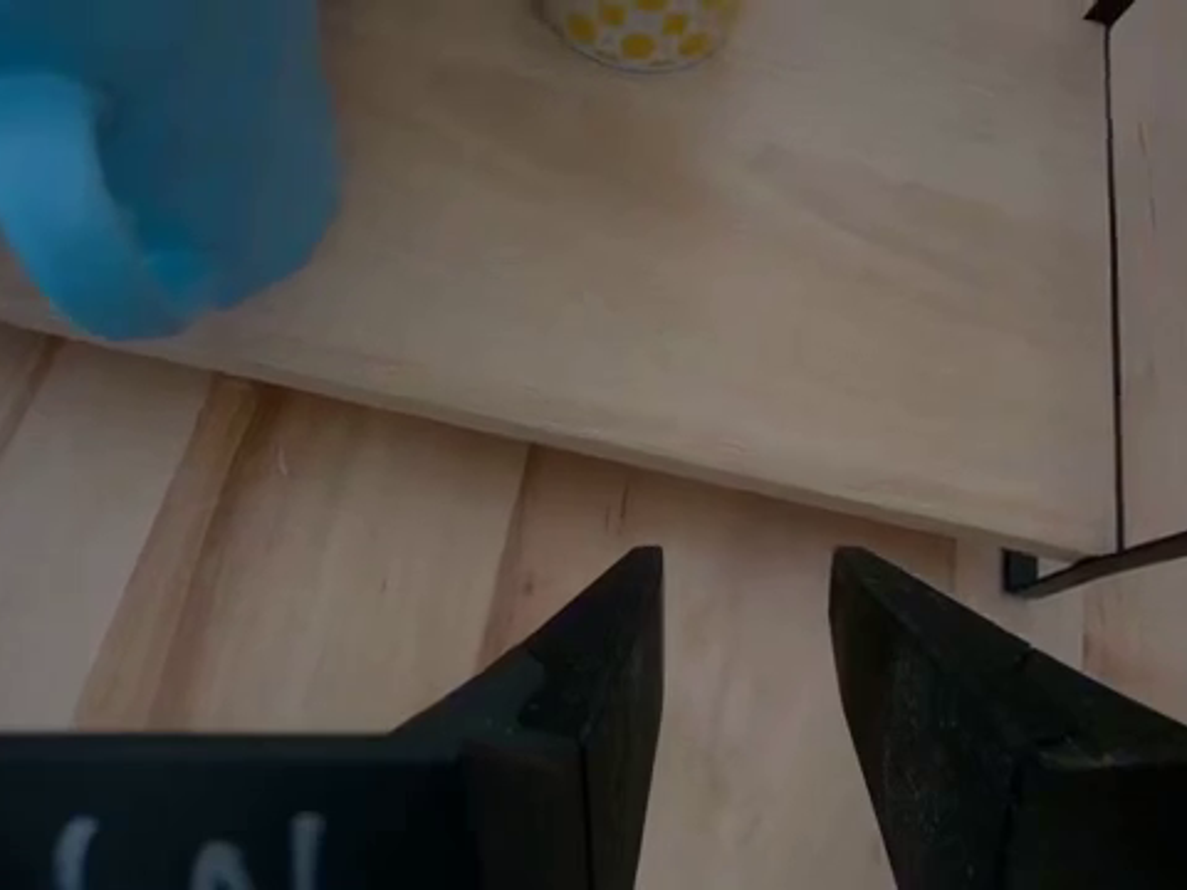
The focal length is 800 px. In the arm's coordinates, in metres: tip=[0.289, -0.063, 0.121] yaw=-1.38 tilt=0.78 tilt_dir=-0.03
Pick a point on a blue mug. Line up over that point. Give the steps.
Blue mug: at (119, 119)
Where the gripper would land: (634, 696)
Gap right in the image ~ -0.099 m
Gap up in the image ~ 0.071 m
Image right, in the arm's axes = (cos(yaw), sin(yaw)) = (cos(-1.38), sin(-1.38)) = (0.190, -0.982)
Image up, in the arm's axes = (-sin(yaw), cos(yaw)) = (0.982, 0.190)
Move = gap right * image right + gap up * image up = -0.099 * (0.190, -0.982) + 0.071 * (0.982, 0.190) = (0.051, 0.111) m
New position = tip + move = (0.289, -0.063) + (0.051, 0.111) = (0.340, 0.048) m
Length of the move = sqrt(0.051**2 + 0.111**2) = 0.122 m
Lined up before moving (within 0.02 m)? 0.122 >= 0.02, so no
